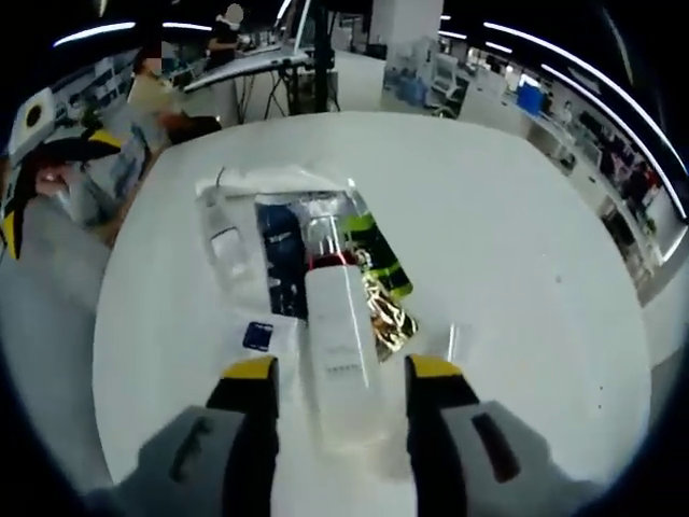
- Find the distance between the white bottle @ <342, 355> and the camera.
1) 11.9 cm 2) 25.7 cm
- 1
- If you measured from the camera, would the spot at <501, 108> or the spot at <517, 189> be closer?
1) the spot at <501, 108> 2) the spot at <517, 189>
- 2
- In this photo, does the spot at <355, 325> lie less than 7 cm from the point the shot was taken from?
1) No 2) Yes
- 1
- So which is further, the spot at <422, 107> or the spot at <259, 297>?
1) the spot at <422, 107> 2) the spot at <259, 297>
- 1
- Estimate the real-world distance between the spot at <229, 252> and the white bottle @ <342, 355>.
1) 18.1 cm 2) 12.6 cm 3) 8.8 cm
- 2
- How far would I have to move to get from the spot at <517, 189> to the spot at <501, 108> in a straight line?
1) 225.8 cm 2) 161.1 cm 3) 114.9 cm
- 1
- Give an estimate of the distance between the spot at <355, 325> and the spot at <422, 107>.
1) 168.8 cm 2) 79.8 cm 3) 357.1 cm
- 3
